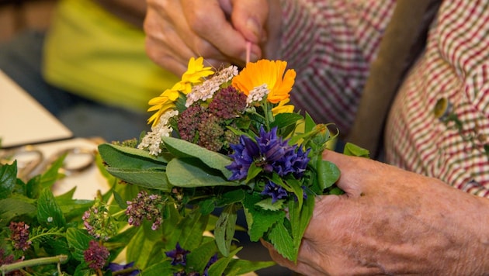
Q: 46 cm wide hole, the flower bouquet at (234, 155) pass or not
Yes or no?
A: Yes.
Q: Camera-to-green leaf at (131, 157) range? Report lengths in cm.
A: About 88.4 cm.
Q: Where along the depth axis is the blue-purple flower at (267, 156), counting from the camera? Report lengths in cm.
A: About 82.3 cm.
